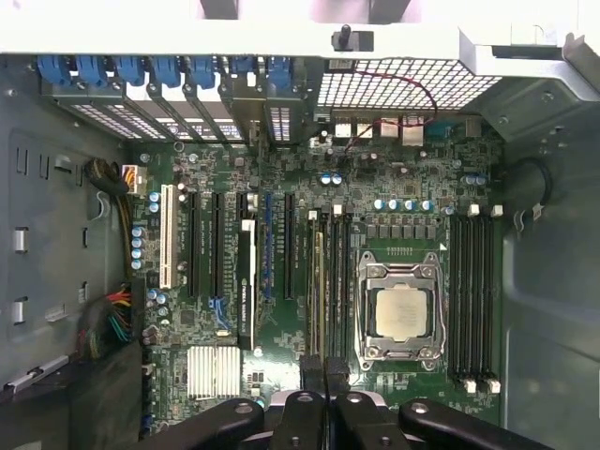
The socket @ (400, 312) is at a depth of 32 centimeters.
From the viewpoint of this photo, the surface at (27, 411) is 19 centimeters away.
Ranking the surface at (313, 398) and the surface at (203, 239) by depth, the farther comes out as the surface at (203, 239).
The distance between the camera and the ram @ (318, 281) comes out to 32 centimeters.
The surface at (251, 203) lies at roughly 26 centimeters from the camera.
The surface at (307, 209) has a depth from the camera of 32 centimeters.
A string stretched from the surface at (203, 239) to the socket @ (400, 312) would measure 18 centimeters.
